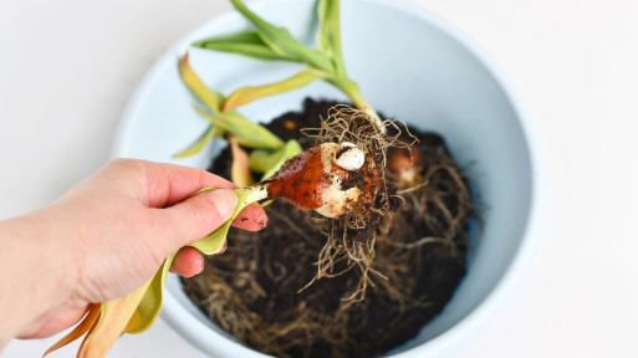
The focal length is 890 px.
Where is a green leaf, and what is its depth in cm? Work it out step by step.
Location: (244, 46)
Opposite edges: (193, 44), (300, 60)
Span in the image = sqrt((300 - 193)^2 + (60 - 44)^2) = 108 px
Real span ≈ 6.5 cm
Depth = focal length * real span / span in the image = 890 * 6.5 / 108 = 53.6 cm
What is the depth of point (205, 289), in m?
0.55
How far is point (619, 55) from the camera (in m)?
0.62
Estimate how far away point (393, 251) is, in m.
0.56
